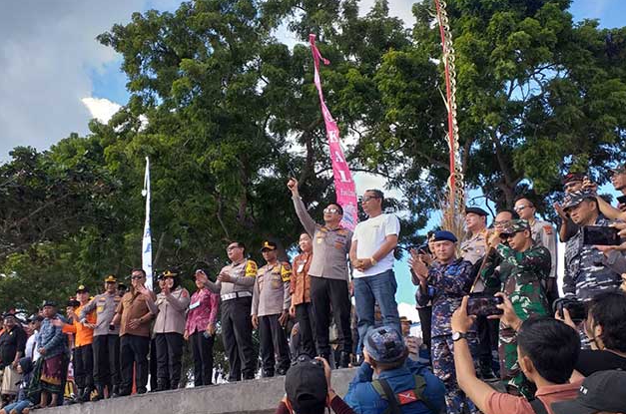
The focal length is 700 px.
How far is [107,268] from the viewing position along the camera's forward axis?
721 inches

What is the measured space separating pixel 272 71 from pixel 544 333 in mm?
15535

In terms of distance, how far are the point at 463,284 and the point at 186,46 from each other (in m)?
15.0

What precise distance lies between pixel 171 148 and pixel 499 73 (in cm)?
800

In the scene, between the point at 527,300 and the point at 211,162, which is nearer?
the point at 527,300

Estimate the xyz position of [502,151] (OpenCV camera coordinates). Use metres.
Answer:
(4.56, -1.34, 16.82)

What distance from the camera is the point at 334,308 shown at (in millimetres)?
7106

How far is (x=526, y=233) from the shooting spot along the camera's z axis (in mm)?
5109

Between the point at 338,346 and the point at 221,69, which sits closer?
the point at 338,346

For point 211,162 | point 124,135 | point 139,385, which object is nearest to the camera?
point 139,385

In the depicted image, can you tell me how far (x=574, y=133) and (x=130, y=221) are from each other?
11024 millimetres

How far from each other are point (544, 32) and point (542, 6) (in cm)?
111

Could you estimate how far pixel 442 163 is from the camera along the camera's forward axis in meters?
17.1

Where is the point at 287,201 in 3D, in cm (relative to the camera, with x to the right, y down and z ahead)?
(-69, -16, 1867)

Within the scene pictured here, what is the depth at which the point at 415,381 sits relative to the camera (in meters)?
4.04

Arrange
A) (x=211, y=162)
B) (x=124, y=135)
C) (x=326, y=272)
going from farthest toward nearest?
(x=124, y=135), (x=211, y=162), (x=326, y=272)

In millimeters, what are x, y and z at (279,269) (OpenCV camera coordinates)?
(-394, 730, 8124)

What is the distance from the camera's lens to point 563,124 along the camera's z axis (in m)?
15.8

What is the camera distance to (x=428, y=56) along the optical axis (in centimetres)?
1718

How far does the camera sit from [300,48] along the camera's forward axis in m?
18.4

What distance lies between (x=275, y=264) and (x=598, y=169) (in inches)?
456

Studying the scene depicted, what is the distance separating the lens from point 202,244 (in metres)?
18.8

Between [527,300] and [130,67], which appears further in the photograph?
[130,67]
